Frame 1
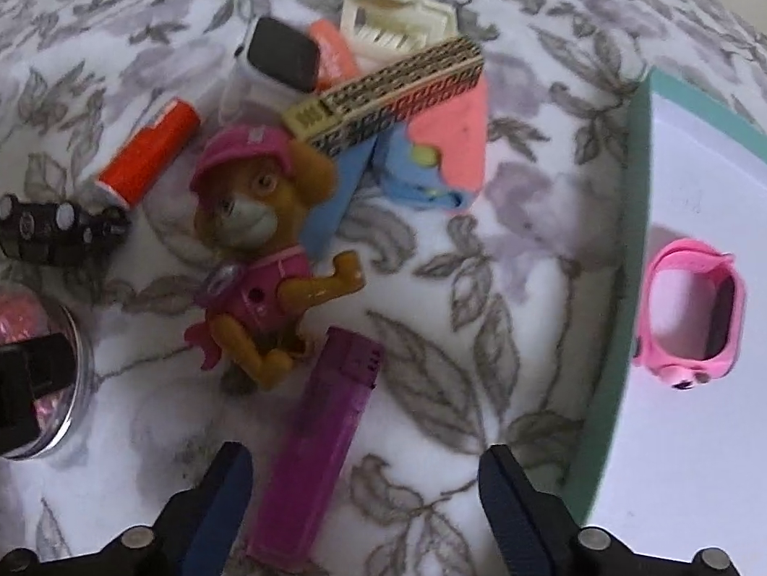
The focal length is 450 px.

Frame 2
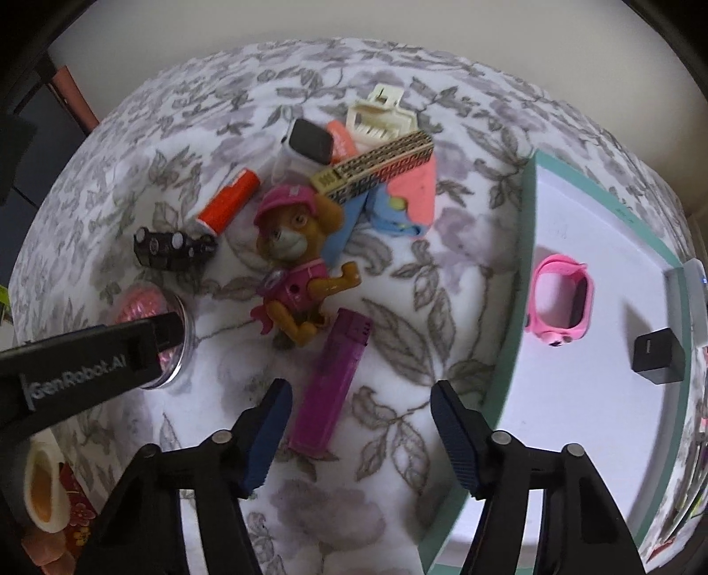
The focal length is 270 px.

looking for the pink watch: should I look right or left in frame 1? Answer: right
